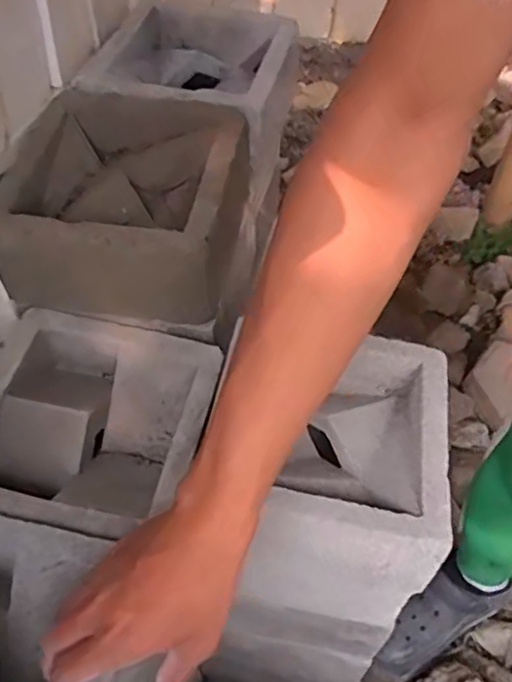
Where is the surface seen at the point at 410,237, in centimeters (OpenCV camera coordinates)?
(8.1, -5.5, 33.3)

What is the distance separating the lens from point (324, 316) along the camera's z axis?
1.080 feet

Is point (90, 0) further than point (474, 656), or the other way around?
point (474, 656)

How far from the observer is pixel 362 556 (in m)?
0.506

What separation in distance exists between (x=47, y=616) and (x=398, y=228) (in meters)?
0.367

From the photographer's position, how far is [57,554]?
0.461 m

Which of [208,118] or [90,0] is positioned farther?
[90,0]

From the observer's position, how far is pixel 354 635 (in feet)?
2.139

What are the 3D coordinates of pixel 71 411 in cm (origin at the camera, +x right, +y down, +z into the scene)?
(-15.8, 6.1, 54.2)

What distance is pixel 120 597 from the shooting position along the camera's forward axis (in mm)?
367

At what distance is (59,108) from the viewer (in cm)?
63.3

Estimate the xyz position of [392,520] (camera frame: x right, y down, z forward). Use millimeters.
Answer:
(103, 136, 479)

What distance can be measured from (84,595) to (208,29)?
65.2 cm

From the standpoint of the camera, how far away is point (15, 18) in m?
0.592

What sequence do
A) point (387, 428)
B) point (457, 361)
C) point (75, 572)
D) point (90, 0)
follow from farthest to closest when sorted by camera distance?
point (457, 361), point (90, 0), point (387, 428), point (75, 572)

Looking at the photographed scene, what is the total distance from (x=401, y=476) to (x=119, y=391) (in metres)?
0.266

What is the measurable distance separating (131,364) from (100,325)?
0.157ft

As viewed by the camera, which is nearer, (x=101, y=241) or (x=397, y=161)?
(x=397, y=161)

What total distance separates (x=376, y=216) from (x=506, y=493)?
19.63 inches

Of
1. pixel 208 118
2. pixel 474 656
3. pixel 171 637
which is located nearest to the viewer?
pixel 171 637

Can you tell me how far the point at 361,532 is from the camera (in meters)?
0.476

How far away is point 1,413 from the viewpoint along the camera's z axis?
55.1 cm

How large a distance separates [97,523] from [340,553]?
7.60 inches
